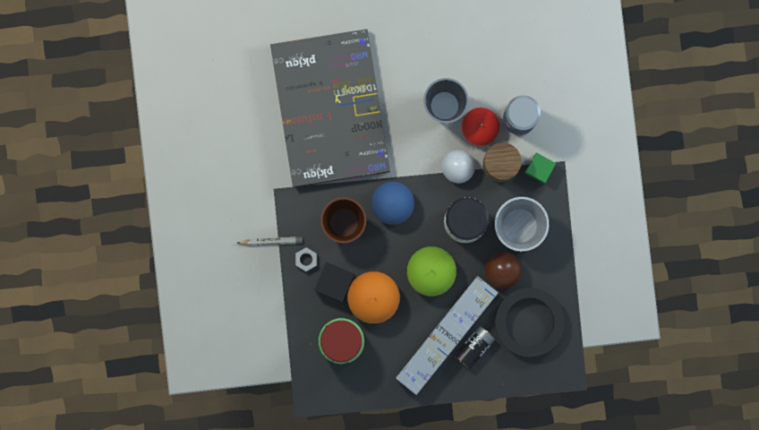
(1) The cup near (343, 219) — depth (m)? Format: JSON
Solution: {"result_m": 5.24}
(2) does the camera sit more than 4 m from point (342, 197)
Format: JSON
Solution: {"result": true}
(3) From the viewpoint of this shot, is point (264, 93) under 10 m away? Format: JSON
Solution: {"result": true}
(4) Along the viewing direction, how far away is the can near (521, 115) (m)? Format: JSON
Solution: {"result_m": 5.12}
